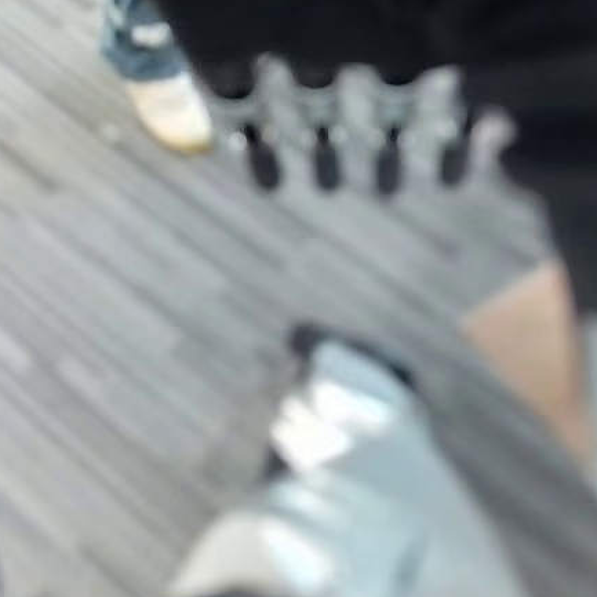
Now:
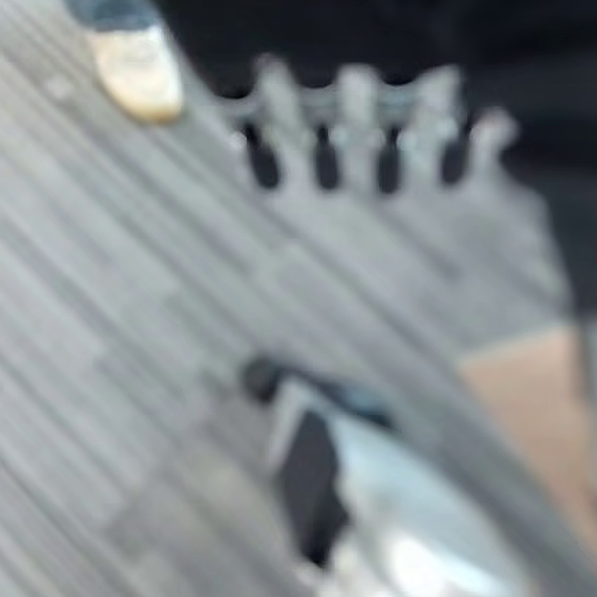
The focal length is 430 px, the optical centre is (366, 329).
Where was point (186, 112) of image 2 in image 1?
[216, 141]
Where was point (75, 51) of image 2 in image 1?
[119, 101]
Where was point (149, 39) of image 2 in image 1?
[179, 83]
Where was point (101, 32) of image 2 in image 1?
[139, 82]
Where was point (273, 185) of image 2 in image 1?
on the gripper
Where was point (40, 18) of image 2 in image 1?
[86, 74]
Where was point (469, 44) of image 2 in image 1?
on the gripper
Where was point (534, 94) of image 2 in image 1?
on the gripper
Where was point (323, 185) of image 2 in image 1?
on the gripper
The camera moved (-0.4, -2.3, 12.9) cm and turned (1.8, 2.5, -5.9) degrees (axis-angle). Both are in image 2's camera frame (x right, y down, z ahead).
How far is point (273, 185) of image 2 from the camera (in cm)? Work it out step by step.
Match in image 1: it moves with the camera, so can't triangulate
Depth ≈ 15.3 cm
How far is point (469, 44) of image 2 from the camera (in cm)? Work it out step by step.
Match in image 1: it moves with the camera, so can't triangulate
Depth ≈ 7.0 cm
